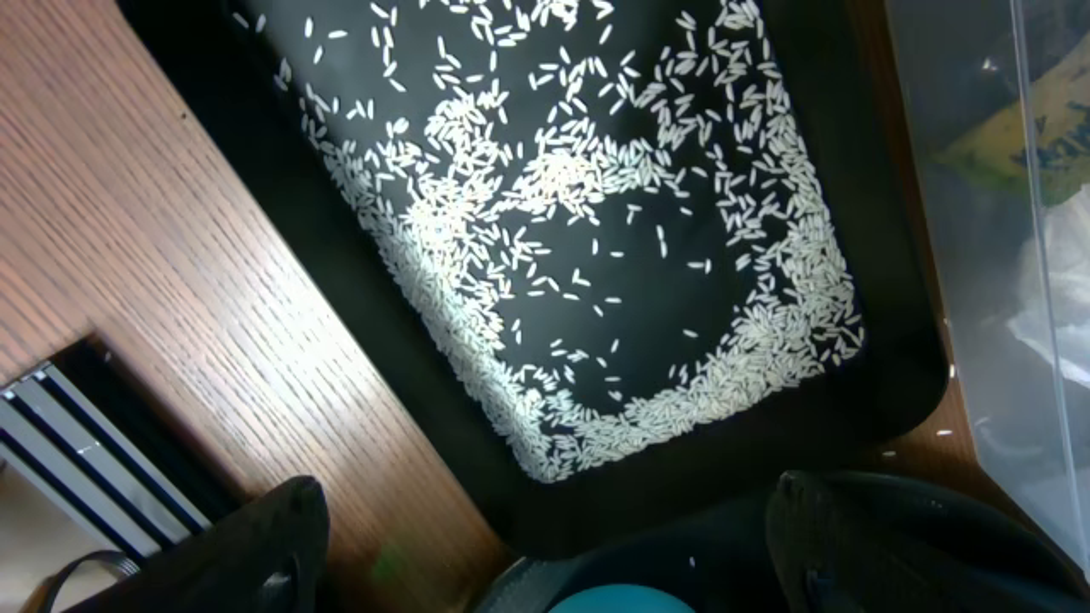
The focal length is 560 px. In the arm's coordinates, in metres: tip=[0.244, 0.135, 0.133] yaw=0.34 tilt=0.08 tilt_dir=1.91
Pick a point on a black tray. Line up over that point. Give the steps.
Black tray: at (854, 407)
Spot straight below the gripper: (549, 265)
Error right in the image ≈ 0.126 m
Error up in the image ≈ -0.055 m
Image right, in the arm's axes = (cos(yaw), sin(yaw)) = (cos(0.34), sin(0.34)) = (0.943, 0.333)
Image up, in the arm's axes = (-sin(yaw), cos(yaw)) = (-0.333, 0.943)
Move = error right × image right + error up × image up = 0.126 × (0.943, 0.333) + (-0.055) × (-0.333, 0.943) = (0.137, -0.010) m
New position = tip + move = (0.244, 0.135) + (0.137, -0.010) = (0.381, 0.125) m
Distance to move = √(0.137² + (-0.010)²) = 0.137 m
Lined up to begin with (within 0.02 m)? 0.137 ≥ 0.02, so no
